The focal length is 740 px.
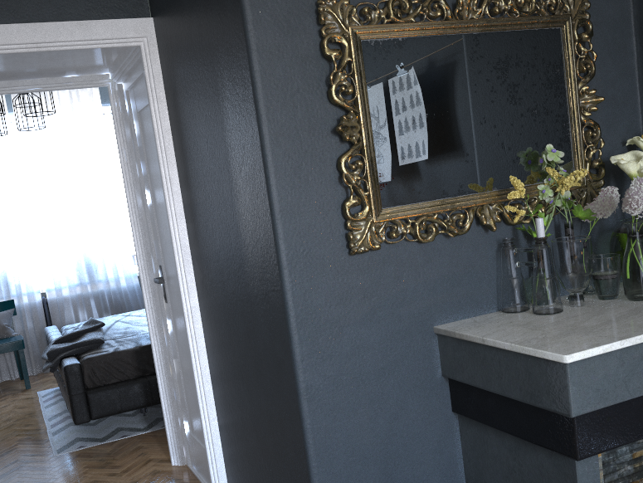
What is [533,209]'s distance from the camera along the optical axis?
2573 mm

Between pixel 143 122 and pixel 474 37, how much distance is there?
1.96 meters

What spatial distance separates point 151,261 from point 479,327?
89.4 inches

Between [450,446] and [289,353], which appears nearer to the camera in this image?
[289,353]

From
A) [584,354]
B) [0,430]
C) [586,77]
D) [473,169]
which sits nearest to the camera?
[584,354]

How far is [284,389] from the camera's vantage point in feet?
7.78

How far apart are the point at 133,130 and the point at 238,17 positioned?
76.3 inches

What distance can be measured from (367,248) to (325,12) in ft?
2.36

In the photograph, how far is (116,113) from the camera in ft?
13.2

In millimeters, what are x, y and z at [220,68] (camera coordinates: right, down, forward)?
(-332, -566, 2436)

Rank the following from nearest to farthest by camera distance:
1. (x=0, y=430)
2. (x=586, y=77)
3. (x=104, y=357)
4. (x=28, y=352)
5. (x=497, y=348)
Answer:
(x=497, y=348)
(x=586, y=77)
(x=104, y=357)
(x=0, y=430)
(x=28, y=352)

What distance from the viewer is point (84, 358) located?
4.89m

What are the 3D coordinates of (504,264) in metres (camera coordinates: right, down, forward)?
(0.61, 0.08, 2.49)

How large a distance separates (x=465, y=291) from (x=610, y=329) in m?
0.52

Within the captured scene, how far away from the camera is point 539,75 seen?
2.57 metres

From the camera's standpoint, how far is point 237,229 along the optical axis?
2545mm

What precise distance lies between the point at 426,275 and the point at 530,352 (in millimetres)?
515

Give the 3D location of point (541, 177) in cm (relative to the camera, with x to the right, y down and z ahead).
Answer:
(76, -22, 259)

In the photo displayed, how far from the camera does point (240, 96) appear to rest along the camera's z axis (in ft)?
7.55

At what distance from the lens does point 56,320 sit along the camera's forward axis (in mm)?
7327

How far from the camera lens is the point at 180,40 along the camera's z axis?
2814 mm

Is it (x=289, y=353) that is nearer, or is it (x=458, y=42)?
(x=289, y=353)

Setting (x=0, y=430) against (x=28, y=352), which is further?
(x=28, y=352)
